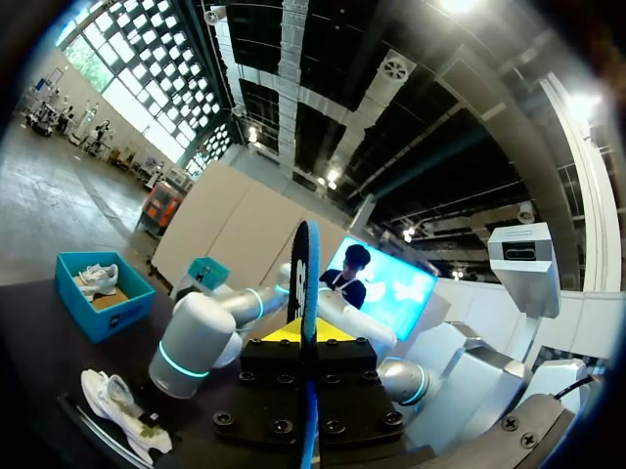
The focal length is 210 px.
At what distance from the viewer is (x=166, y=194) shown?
11.315 feet

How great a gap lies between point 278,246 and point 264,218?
1.218 ft

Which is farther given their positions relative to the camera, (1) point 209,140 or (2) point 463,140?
(1) point 209,140

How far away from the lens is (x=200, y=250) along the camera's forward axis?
2.307 meters

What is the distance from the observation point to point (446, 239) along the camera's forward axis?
245.95 inches

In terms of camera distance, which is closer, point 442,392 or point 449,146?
point 442,392

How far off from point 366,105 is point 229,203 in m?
3.658

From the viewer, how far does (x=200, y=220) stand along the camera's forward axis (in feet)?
7.766

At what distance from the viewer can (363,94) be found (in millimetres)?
3709

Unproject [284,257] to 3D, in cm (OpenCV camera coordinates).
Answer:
(-30.0, 20.0, 225.9)

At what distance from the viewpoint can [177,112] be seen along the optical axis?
5359mm

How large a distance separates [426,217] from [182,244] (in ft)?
22.108

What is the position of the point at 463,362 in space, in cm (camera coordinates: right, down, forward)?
(30.7, 25.1, 27.7)

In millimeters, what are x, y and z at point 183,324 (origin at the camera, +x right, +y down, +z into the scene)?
(-182, 122, 235)

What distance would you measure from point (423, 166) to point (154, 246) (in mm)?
6241

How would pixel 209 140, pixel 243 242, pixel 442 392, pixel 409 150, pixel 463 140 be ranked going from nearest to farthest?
pixel 442 392 → pixel 243 242 → pixel 463 140 → pixel 409 150 → pixel 209 140

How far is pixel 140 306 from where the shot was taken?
56.1 centimetres

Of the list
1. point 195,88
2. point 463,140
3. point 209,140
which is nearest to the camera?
point 463,140

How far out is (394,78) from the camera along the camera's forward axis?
279.0 cm

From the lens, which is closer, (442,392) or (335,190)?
(442,392)

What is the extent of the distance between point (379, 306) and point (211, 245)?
1.981m

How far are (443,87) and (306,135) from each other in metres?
4.671

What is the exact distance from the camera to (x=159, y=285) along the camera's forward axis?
222.2cm
